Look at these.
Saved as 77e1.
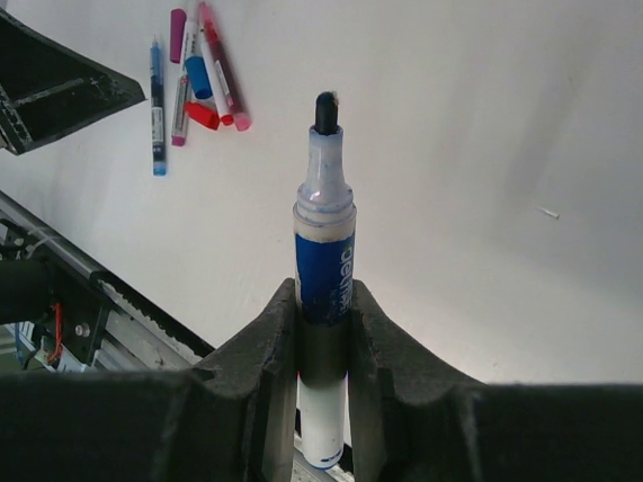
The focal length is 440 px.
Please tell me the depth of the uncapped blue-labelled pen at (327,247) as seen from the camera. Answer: roughly 10 centimeters
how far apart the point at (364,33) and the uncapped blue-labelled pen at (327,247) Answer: roughly 22 centimeters
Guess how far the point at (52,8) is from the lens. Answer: roughly 48 centimeters
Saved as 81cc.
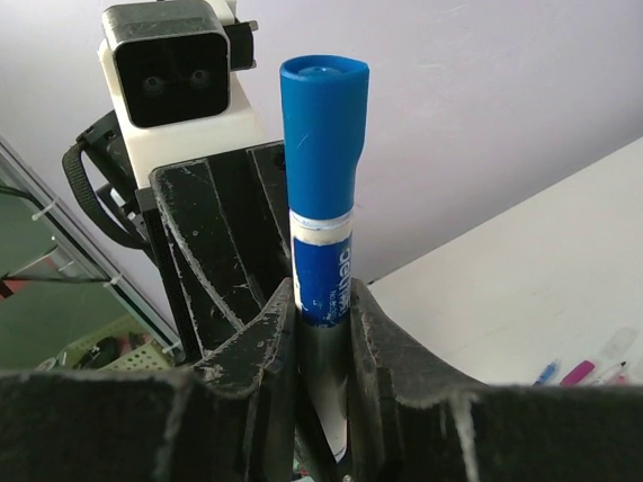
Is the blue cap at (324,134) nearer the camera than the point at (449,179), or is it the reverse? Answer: the blue cap at (324,134)
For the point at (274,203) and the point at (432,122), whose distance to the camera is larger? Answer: the point at (432,122)
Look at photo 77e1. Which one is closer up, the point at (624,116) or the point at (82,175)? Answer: the point at (624,116)
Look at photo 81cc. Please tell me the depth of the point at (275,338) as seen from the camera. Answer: roughly 9 centimeters
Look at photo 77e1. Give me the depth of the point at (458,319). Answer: roughly 24 centimeters
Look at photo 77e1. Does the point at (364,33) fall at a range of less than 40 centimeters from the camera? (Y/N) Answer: Y
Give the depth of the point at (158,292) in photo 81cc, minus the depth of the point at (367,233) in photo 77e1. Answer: 49 centimeters
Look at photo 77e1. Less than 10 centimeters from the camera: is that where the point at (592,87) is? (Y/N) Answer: N
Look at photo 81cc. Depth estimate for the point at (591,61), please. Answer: roughly 73 centimeters
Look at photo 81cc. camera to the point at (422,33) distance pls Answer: roughly 67 centimeters
